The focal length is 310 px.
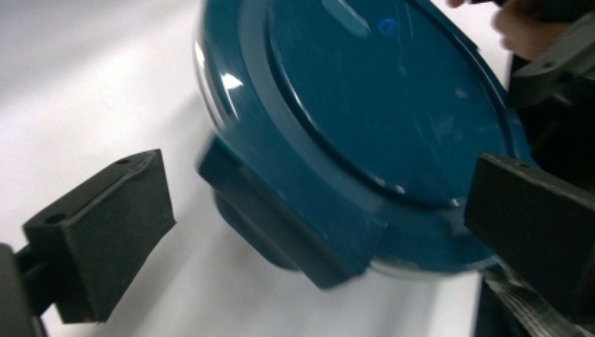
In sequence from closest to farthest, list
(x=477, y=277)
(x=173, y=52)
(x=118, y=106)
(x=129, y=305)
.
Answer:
(x=129, y=305) < (x=118, y=106) < (x=173, y=52) < (x=477, y=277)

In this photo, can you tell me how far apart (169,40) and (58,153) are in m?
0.080

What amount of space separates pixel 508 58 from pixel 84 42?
404 mm

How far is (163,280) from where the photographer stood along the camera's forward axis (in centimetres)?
11.2

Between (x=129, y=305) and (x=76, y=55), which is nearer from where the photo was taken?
(x=129, y=305)

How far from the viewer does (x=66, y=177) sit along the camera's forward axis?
0.369 feet

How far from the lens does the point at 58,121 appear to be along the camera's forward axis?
0.119 metres

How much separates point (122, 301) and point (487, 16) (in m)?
0.473

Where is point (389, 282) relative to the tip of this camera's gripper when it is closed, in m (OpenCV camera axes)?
(0.037, 0.056, 0.043)

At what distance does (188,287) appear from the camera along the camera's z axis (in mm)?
115

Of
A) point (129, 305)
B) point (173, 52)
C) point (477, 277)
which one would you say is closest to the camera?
point (129, 305)

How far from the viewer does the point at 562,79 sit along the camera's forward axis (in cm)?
12.9

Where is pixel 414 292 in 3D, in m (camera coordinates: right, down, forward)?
(0.061, 0.065, 0.159)

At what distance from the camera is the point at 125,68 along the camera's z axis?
0.463 ft

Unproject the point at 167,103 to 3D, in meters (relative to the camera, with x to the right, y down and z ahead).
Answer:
(-0.061, -0.031, 0.143)

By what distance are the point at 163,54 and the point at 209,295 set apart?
11.8 centimetres

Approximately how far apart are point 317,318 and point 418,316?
0.059 metres

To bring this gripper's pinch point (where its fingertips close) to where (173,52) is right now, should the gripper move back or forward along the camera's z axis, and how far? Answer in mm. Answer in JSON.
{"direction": "forward", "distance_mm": 45}

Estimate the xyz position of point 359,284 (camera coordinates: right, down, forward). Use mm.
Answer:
(30, 56, 147)

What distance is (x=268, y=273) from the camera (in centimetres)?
13.0

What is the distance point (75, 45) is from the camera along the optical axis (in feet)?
0.444

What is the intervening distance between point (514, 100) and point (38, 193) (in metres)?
0.195

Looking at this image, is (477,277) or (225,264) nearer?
(225,264)

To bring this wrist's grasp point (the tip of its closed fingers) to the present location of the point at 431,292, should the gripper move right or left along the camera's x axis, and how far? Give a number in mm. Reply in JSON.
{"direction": "right", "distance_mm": 63}

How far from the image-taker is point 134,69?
143mm

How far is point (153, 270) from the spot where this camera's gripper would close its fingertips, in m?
0.072

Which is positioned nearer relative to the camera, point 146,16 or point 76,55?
point 76,55
